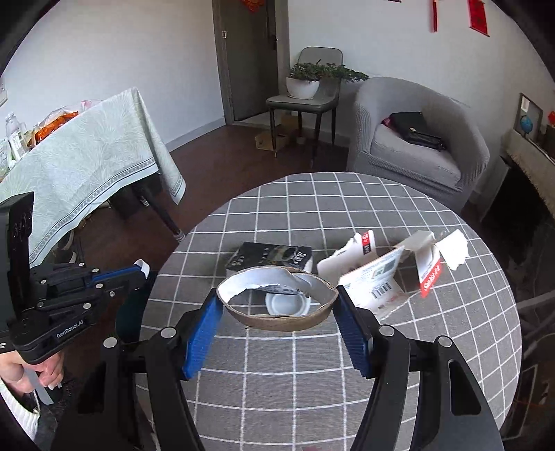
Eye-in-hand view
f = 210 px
[request] Report the depth value at the spot at pixel (225, 408). [centimeters] Digits only.
[reply] 12.4
[request] How much distance separates the camera from the spot at pixel (385, 120), in centimeters? Digits only.
[reply] 103.3
[request] Quick sanity check: the spot at pixel (189, 152) more than 400 cm out from the camera?
[reply] No.
[request] How far is the spot at pixel (119, 265) from me, looking through this camera, in centimeters? Digits only.
[reply] 85.9
[request] For the spot at pixel (283, 176) and the spot at pixel (307, 363), whose distance to the camera is larger?
[reply] spot at pixel (283, 176)
[request] Tell me how far into the scene the spot at pixel (237, 213) sits, measured from the camera. [centimeters] Digits only.
[reply] 27.9
[request] Straight-line distance, the spot at pixel (283, 176) to the spot at pixel (307, 363), in centimeters? Digits only.
[reply] 123.2
